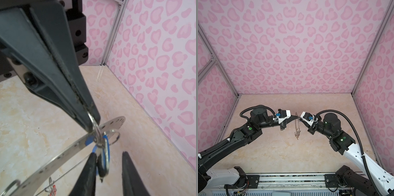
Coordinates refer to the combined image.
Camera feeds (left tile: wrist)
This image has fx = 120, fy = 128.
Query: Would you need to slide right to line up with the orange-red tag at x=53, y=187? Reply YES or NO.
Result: NO
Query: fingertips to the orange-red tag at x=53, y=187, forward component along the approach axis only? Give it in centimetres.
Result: 10.6
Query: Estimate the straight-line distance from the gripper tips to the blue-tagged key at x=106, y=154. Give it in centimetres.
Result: 1.5
